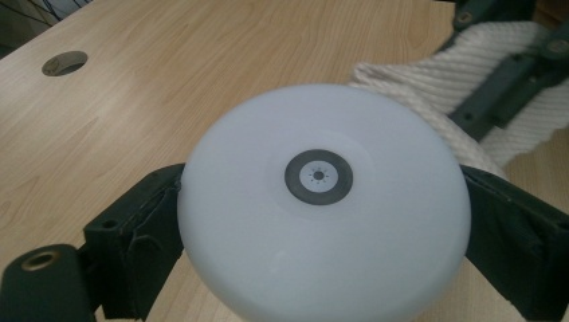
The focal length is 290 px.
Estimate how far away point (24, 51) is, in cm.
35.8
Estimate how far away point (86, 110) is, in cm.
28.5
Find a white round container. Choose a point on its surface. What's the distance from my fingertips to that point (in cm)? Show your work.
Where the fingertips would meet: at (309, 180), depth ≈ 11.4 cm
White round container: at (322, 201), depth ≈ 7.1 cm
Ahead = object depth - fingertip depth = 7.1 - 11.4 = -4.3 cm
Right of the fingertips ≈ 0.0 cm
Down from the fingertips ≈ 0.2 cm
Distance = √(ahead² + right² + down²) = √((-4.3)² + 0.0² + 0.2²) = 4.3 cm
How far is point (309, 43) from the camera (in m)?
0.33
